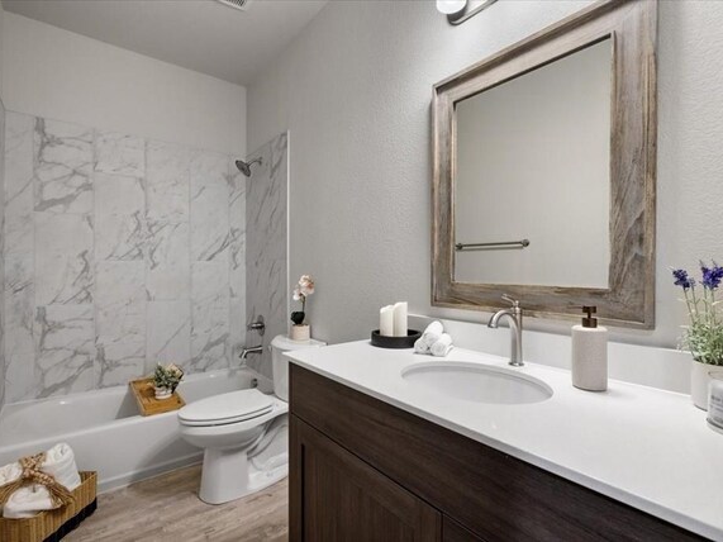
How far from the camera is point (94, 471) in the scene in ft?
6.45

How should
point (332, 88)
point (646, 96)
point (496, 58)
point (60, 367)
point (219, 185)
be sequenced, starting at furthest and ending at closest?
1. point (219, 185)
2. point (60, 367)
3. point (332, 88)
4. point (496, 58)
5. point (646, 96)

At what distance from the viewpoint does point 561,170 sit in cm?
106

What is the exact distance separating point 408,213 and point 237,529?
1.61 metres

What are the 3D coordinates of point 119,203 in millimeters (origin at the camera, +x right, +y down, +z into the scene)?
(-1666, -469, 2599)

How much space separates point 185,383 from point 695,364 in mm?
2885

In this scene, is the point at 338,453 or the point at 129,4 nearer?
the point at 338,453

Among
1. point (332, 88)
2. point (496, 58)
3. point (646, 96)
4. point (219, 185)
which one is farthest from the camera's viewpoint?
point (219, 185)

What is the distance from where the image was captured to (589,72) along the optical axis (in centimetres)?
99

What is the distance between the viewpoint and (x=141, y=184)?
8.78 feet

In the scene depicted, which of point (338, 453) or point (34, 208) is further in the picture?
point (34, 208)

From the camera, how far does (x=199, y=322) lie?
2.91m

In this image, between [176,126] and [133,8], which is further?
[176,126]

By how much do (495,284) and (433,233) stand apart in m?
0.33

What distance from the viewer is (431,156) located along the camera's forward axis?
143cm

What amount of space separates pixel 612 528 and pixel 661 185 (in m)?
0.77

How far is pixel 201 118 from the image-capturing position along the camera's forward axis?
2.93 meters

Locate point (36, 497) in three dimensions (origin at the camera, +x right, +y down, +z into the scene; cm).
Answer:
(-134, 93, 157)

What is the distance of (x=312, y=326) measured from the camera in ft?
7.42

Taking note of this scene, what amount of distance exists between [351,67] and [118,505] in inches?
99.0

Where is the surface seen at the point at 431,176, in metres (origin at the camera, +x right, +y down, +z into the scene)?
(0.28, -0.38, 1.44)

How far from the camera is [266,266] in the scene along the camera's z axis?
2786 mm

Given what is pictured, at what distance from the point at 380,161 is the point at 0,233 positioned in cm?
221
